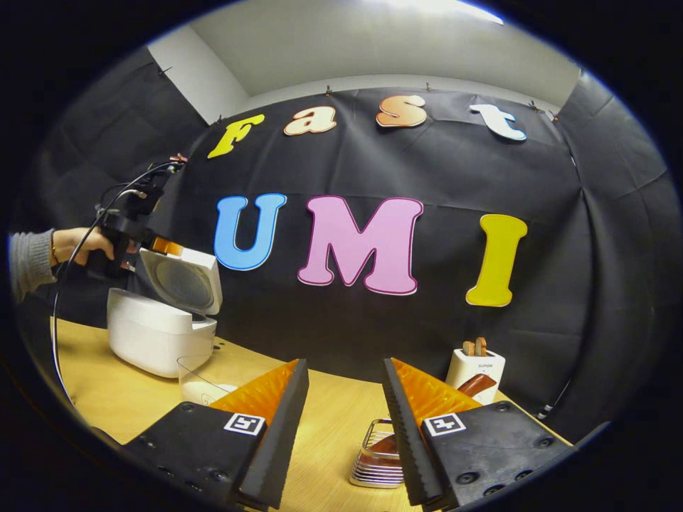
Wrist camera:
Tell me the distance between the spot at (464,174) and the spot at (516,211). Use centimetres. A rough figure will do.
Around 21 centimetres.
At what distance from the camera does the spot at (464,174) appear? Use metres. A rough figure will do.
Around 0.60 metres.
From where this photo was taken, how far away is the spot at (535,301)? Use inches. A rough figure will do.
Around 19 inches.
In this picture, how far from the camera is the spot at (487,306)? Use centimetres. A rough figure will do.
Around 54 centimetres.
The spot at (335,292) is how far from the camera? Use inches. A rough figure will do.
Around 26 inches.
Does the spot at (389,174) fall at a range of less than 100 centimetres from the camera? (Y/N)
Y.
